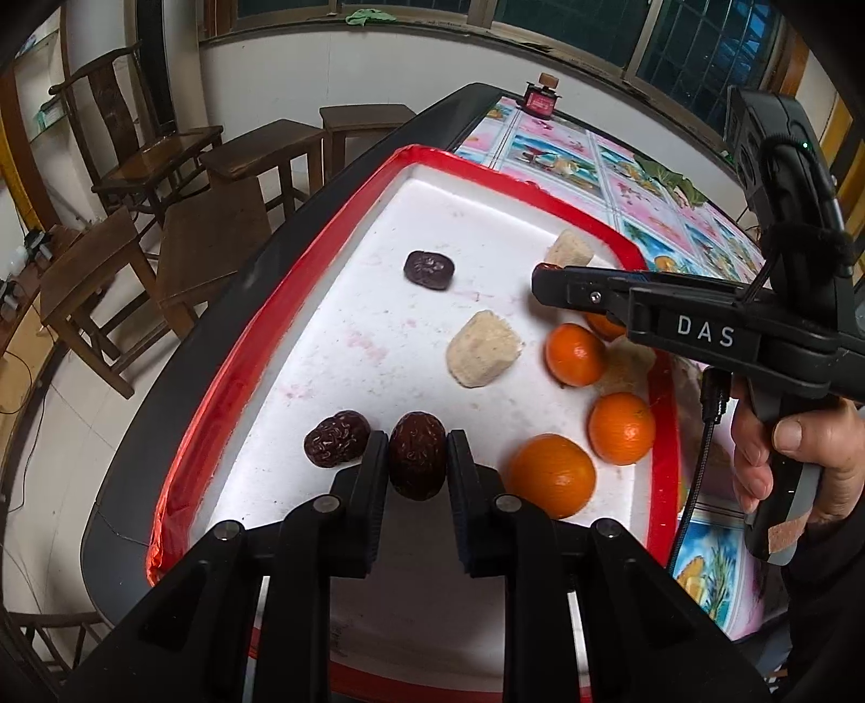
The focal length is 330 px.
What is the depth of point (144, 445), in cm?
11.9
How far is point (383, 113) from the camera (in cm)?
104.9
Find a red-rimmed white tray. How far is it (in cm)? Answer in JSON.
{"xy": [346, 217], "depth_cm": 16.7}
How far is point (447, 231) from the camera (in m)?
0.212
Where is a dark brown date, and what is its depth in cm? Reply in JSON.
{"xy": [418, 455], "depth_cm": 11.1}
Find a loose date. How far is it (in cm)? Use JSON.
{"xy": [335, 438], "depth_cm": 12.1}
